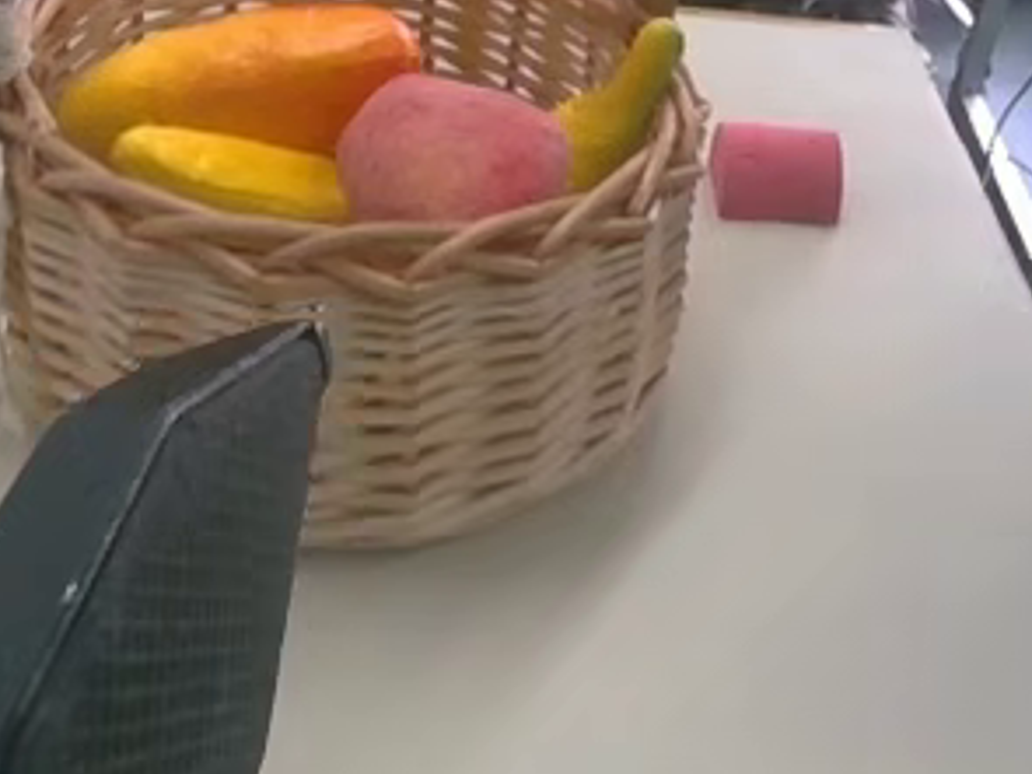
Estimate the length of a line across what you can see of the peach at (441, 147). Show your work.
True span ≈ 6.0 cm
Opposite edges: (341, 147), (568, 147)
Span in the image = 568 - 341 = 227 px
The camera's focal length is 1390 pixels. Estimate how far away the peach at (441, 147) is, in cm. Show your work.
Distance from the camera = focal length · true span / span in the image = 1390 · 6.0 / 227 = 36.7 cm
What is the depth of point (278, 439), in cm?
9.1
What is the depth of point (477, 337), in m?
0.33
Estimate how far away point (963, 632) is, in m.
0.37
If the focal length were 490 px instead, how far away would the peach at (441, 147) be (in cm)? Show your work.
Distance from the camera = focal length · true span / span in the image = 490 · 6.0 / 227 = 13.0 cm
